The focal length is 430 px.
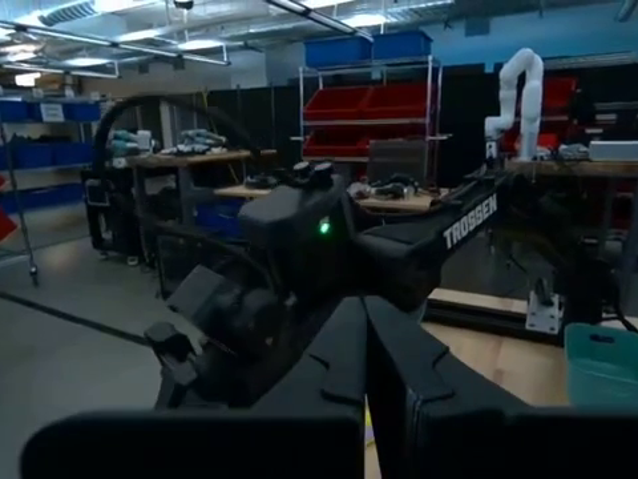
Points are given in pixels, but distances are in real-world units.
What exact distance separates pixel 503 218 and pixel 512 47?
457.1 centimetres

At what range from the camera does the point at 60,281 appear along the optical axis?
3.533m

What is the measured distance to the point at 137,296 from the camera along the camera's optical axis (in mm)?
3222

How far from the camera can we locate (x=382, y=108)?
11.746 ft

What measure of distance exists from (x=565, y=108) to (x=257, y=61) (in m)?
3.321

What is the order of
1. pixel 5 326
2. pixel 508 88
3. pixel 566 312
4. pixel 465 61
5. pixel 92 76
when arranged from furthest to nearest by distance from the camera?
pixel 92 76 > pixel 465 61 > pixel 5 326 > pixel 508 88 > pixel 566 312

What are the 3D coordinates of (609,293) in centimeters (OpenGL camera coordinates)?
(44.4, -8.2, -65.4)

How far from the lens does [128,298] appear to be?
10.388ft

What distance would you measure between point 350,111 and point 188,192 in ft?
4.991

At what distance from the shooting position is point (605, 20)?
3969mm

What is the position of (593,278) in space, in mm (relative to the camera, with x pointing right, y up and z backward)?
(414, -59, -646)

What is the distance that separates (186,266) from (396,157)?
5.602 feet

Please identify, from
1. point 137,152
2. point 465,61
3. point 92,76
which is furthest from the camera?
point 92,76

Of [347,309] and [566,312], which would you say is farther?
[566,312]

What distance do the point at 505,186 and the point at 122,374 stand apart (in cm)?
224.9

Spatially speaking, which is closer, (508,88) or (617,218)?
(508,88)

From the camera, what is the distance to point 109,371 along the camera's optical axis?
2.204m

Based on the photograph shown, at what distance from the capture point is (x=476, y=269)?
3.162 metres

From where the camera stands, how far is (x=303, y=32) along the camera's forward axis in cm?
484.7

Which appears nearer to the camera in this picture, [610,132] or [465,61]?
[610,132]

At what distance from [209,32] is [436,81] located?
302.0cm

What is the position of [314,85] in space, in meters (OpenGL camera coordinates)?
(-0.043, 1.414, -3.977)

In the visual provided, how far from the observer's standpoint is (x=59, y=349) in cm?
244.9
